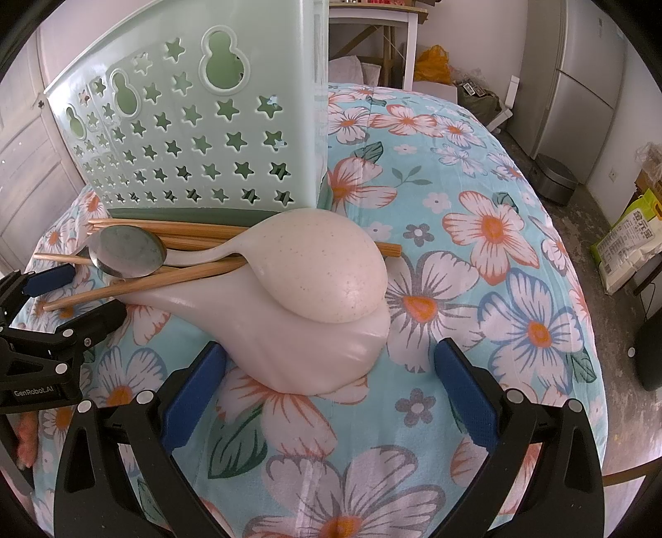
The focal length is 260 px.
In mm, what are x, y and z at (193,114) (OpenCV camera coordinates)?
(-62, -74, 88)

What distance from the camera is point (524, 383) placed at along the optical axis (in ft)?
0.283

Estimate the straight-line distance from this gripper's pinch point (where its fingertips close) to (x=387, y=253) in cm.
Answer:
5.5

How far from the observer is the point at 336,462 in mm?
76

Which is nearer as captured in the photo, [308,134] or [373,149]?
[308,134]

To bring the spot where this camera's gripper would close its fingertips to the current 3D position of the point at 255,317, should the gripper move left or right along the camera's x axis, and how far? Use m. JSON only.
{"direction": "left", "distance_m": 0.031}

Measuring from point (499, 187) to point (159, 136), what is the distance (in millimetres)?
237

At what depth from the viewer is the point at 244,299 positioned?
0.105 m

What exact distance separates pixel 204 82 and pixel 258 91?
1.01 inches

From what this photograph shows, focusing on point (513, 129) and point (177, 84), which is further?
point (513, 129)

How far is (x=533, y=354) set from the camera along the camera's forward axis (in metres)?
0.093

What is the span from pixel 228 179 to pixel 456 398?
14.9cm

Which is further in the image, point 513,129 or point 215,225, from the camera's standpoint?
point 513,129

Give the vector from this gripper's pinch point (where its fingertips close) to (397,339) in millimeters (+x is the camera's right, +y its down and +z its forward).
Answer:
(29, -7, -23)

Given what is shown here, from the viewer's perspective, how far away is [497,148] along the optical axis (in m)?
0.214

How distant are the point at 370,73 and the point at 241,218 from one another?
1479mm

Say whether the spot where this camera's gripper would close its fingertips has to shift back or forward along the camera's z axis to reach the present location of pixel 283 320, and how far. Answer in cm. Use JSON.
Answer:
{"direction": "back", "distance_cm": 3.0}

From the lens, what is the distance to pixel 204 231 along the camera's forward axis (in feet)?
0.445

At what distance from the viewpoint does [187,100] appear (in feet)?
0.269

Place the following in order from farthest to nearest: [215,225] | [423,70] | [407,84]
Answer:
1. [423,70]
2. [407,84]
3. [215,225]

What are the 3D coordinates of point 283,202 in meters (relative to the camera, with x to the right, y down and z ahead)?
(-0.024, -0.038, 0.132)

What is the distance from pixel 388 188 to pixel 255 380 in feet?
0.463

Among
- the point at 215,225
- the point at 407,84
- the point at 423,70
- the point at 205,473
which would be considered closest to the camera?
the point at 205,473

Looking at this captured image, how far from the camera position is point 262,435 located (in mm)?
83

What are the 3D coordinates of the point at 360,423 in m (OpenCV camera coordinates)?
(0.013, 0.058, 0.086)

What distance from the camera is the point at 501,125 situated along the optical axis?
1424 mm

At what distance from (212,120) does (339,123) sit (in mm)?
161
